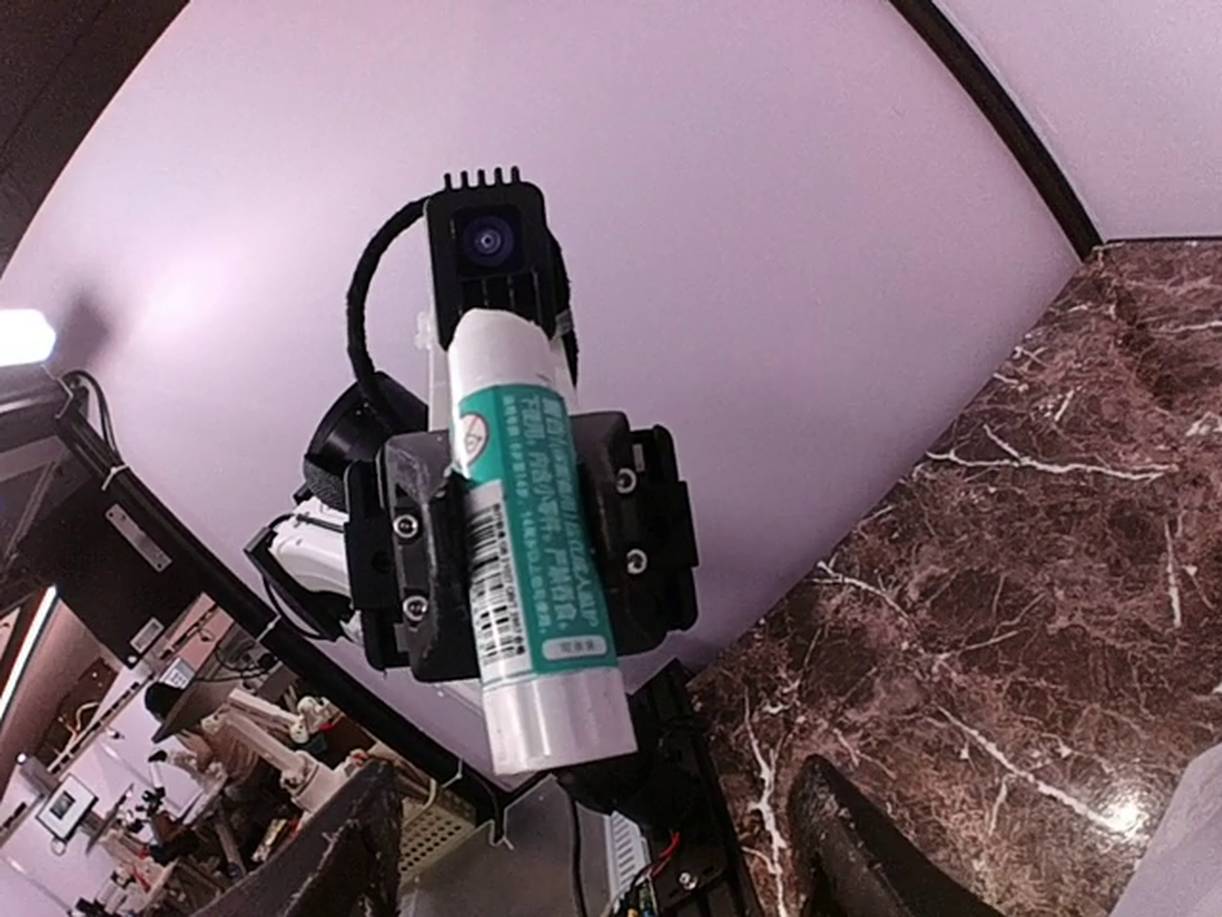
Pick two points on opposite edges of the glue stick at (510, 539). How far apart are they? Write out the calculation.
Real size ≈ 2.0 cm
Edges: (467, 547), (584, 526)
Size in pixels = sqrt((584 - 467)^2 + (547 - 526)^2) = 119 px
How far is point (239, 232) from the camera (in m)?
0.575
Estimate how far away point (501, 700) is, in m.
0.099
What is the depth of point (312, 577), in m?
0.447
